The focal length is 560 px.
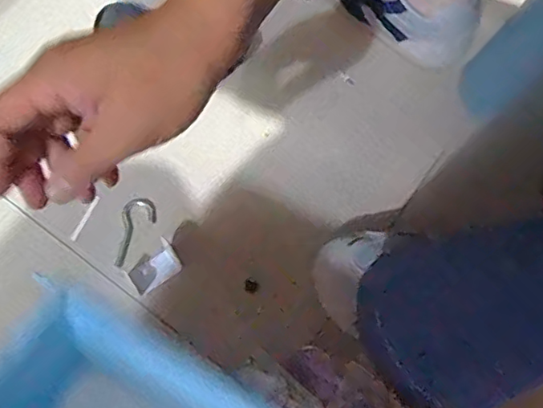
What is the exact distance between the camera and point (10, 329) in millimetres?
470

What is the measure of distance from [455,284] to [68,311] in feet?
1.049

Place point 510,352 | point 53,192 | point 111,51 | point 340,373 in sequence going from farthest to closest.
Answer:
point 340,373
point 510,352
point 53,192
point 111,51

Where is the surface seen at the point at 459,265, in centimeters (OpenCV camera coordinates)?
(13.7, 4.5, 41.0)

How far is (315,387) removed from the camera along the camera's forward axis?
0.464m

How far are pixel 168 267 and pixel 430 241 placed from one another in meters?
0.229

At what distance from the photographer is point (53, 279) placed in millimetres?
489

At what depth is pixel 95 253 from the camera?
0.501 meters

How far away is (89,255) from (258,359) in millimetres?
178

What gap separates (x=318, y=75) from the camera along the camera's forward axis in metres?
0.581

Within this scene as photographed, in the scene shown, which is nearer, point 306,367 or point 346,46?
point 306,367

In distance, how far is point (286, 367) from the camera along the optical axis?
0.472m

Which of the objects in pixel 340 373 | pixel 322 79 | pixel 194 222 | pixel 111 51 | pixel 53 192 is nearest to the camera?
pixel 111 51

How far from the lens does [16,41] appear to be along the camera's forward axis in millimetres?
592

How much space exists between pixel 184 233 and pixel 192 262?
0.093 feet

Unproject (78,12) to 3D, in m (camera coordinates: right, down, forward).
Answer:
(-0.216, -0.213, 0.614)

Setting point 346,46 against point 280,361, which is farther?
point 346,46

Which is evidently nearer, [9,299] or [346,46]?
[9,299]

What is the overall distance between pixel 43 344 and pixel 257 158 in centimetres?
26.2

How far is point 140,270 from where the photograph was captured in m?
0.500

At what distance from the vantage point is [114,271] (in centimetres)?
49.6

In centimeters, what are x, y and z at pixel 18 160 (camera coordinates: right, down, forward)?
(-13.4, -2.3, 29.0)
